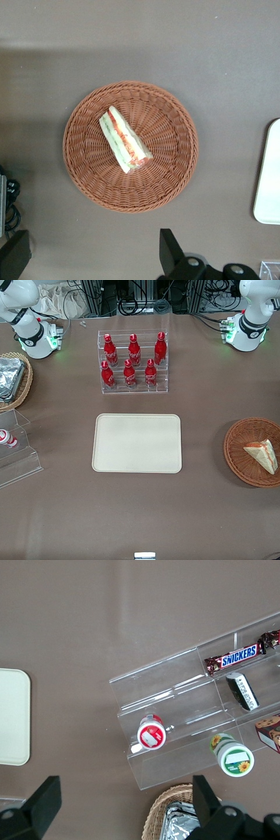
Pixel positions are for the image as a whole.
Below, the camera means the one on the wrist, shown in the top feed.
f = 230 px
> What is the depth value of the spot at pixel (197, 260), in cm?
10.5 cm
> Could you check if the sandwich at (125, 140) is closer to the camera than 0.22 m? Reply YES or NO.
NO
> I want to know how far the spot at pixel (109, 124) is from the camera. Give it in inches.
18.8 in
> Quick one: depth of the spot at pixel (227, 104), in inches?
20.9 in
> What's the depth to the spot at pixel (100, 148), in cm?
52.9 cm
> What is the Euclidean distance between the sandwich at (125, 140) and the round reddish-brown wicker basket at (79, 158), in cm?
14.5 cm
